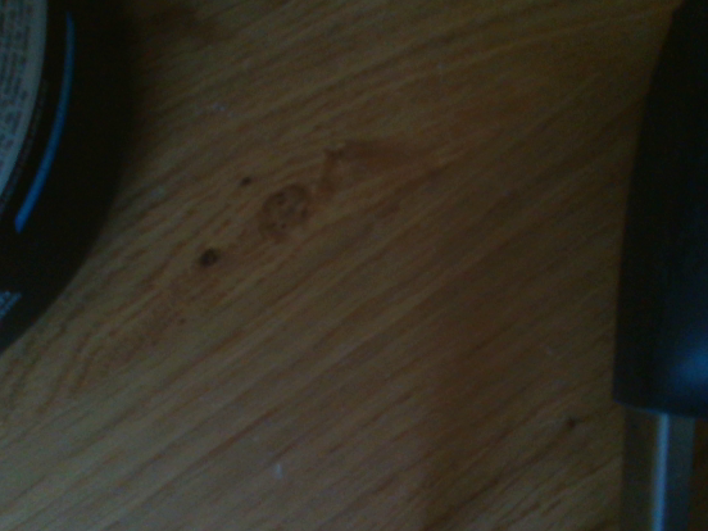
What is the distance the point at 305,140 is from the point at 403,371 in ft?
0.169

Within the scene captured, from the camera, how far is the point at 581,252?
0.510 ft

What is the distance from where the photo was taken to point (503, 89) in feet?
0.521

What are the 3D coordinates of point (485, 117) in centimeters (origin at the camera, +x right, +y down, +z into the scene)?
(2.7, -3.0, 15.9)

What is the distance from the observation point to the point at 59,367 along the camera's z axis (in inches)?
6.38

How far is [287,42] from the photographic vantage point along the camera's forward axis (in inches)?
6.42

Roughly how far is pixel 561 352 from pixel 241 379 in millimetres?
64

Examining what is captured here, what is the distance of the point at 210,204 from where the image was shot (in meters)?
0.162

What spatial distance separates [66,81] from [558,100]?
94 millimetres

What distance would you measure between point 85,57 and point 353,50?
2.19 inches

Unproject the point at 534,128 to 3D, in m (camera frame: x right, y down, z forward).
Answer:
(0.036, -0.028, 0.158)

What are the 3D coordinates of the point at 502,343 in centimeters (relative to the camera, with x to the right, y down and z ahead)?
(2.9, 1.5, 15.5)

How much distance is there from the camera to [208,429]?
0.521ft

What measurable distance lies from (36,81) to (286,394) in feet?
0.249

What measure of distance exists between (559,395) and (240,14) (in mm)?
102

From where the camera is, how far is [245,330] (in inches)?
6.28

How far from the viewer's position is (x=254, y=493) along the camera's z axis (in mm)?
157

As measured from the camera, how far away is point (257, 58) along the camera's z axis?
0.536ft
